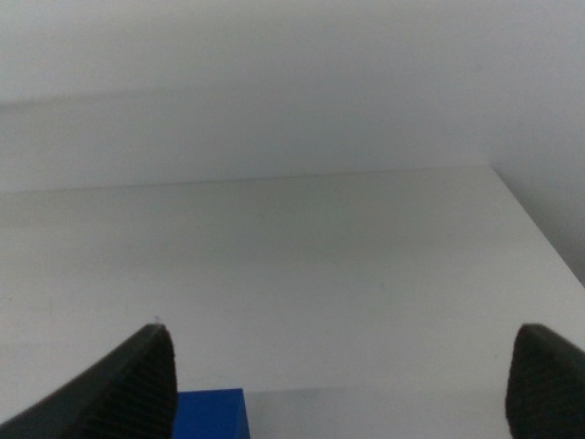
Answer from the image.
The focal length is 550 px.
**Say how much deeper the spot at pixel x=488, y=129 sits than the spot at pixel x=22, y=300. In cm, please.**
16.1 cm

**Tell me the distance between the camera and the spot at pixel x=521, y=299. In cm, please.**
40.7 cm

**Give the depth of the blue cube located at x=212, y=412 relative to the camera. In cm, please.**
27.5 cm

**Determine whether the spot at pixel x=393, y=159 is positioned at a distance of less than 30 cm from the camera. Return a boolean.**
false

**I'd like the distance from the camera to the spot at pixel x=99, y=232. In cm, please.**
55.5 cm

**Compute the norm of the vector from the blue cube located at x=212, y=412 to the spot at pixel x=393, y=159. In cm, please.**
42.4 cm

